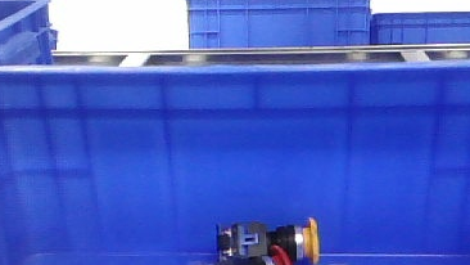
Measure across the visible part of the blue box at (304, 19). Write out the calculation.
Real size ≈ 36.7 cm
Edges: (189, 22), (369, 18)
Size in pixels = √((369 − 189)² + (22 − 18)²) = 180 px
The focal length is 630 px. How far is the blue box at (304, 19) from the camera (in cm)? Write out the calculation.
Depth = focal length × real size ÷ size in pixels = 630 × 36.7 ÷ 180 = 128.4 cm
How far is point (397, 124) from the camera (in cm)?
45.2
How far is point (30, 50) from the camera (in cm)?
66.1
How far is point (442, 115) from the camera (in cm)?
44.7
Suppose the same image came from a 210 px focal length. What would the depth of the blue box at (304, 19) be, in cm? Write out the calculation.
Depth = focal length × real size ÷ size in pixels = 210 × 36.7 ÷ 180 = 42.8 cm
